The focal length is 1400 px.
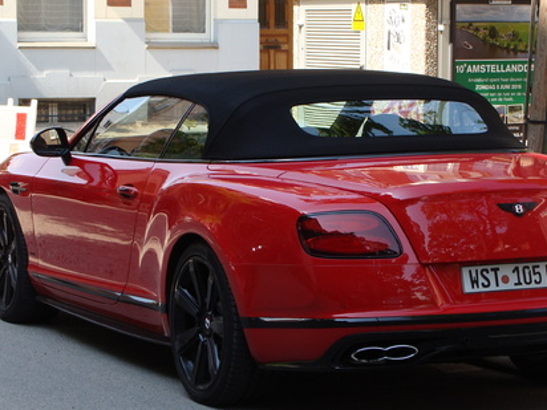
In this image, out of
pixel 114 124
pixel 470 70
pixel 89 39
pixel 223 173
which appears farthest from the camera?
pixel 89 39

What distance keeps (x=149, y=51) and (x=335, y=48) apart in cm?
1049

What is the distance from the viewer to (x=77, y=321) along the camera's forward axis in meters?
8.78

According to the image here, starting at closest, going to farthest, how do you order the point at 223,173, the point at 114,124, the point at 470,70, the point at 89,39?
the point at 223,173 → the point at 114,124 → the point at 470,70 → the point at 89,39

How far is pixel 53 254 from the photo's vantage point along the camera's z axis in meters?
7.91

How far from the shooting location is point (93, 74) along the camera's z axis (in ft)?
78.1

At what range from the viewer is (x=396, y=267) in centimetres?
555

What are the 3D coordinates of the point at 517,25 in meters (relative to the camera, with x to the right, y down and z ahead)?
(2.33, -1.72, 13.32)

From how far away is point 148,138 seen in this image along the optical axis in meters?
7.23

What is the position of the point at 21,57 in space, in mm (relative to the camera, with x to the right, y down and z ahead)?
(-4166, -2442, 23250)

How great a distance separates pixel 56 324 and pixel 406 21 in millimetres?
5730

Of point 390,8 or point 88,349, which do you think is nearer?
point 88,349

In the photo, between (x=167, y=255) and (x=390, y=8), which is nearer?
(x=167, y=255)

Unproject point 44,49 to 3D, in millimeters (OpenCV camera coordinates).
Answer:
(-3826, -2596, 23442)

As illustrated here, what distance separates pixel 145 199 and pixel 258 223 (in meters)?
1.17

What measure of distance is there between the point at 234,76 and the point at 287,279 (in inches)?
72.3

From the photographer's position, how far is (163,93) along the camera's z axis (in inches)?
288

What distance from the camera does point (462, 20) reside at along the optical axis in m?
13.0

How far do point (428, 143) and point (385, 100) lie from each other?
1.27ft

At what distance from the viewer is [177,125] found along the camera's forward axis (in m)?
7.02

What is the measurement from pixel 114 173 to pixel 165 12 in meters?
17.9

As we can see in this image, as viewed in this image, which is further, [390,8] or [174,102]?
[390,8]

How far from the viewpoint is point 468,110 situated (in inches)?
279
